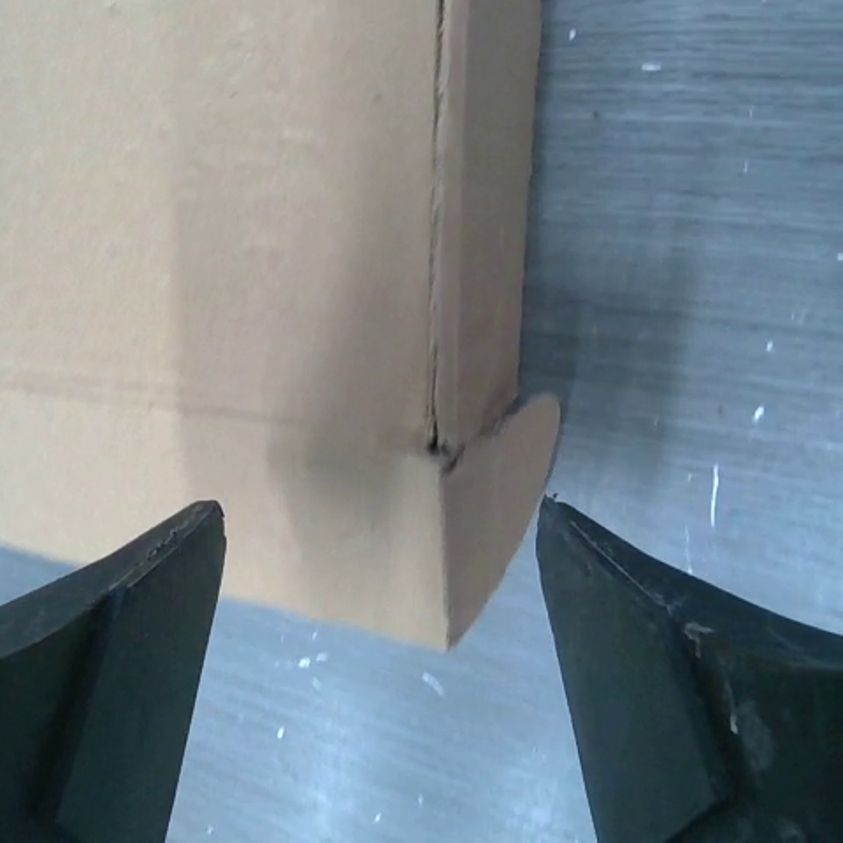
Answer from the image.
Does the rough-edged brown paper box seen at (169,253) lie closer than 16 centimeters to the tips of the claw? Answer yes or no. Yes.
